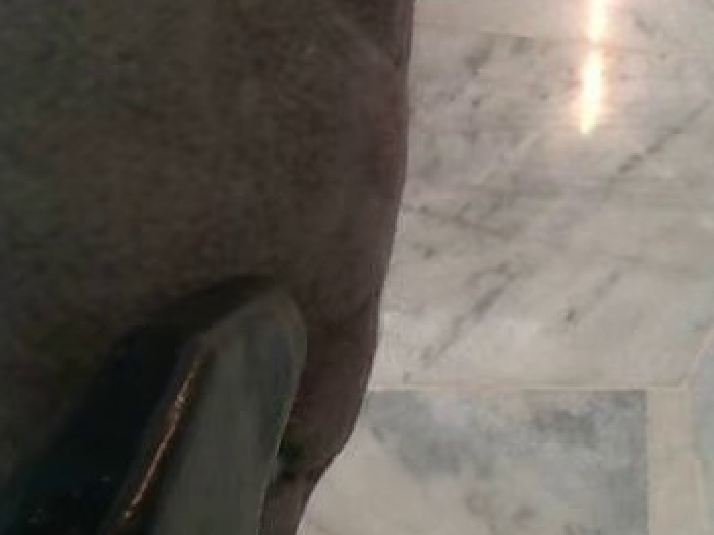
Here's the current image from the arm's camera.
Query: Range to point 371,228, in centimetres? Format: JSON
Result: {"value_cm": 12.1}
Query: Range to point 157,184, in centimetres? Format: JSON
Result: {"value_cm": 10.1}
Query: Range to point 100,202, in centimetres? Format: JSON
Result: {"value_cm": 9.8}
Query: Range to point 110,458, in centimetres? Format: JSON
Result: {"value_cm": 6.2}
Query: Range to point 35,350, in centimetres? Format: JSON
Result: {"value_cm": 9.4}
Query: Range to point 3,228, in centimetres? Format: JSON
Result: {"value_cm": 9.4}
